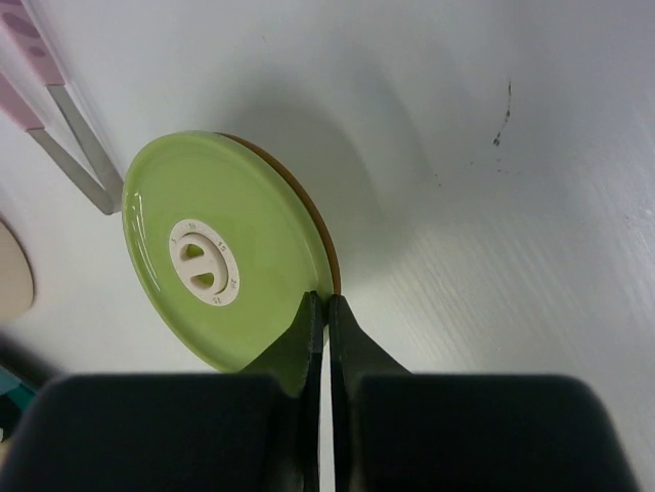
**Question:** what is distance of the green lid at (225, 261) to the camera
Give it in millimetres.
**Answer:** 171 millimetres.

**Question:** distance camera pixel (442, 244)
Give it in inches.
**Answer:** 7.2 inches.

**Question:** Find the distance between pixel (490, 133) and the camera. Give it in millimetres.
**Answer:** 158 millimetres.

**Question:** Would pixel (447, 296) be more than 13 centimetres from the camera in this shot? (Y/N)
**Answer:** Y.

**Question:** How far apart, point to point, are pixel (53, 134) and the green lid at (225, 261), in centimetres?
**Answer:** 20.7 centimetres.

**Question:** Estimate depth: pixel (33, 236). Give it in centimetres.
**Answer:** 33.9 centimetres.

